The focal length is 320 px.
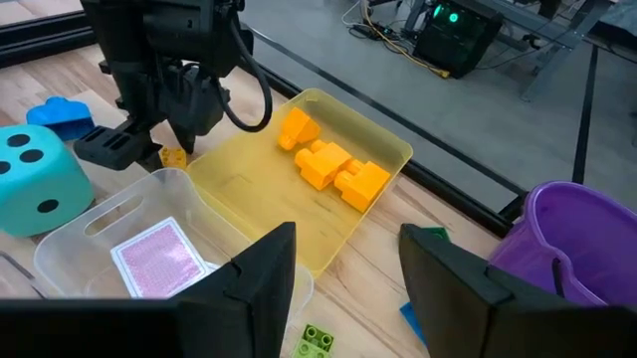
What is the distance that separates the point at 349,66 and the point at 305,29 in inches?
22.71

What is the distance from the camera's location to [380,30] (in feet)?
9.662

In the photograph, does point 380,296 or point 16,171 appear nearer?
point 16,171

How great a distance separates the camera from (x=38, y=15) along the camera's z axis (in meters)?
0.566

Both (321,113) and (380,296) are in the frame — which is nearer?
(380,296)

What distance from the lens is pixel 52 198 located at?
0.315 m

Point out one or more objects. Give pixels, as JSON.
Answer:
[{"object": "clear tray", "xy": [98, 253]}]

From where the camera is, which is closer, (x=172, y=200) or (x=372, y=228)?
(x=172, y=200)

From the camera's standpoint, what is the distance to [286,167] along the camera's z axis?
0.471m

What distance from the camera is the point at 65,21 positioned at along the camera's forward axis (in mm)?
550

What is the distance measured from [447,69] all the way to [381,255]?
2.677 meters

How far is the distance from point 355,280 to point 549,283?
194 mm

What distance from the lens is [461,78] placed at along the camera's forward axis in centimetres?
273.1

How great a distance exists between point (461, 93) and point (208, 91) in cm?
261.4

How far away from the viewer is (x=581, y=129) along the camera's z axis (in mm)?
2614

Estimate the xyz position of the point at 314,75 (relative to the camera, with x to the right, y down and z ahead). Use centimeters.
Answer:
(-3.7, -74.0, 227.0)

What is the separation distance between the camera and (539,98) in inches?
110.54

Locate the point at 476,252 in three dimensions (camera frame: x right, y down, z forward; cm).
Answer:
(21.9, 10.0, 44.9)
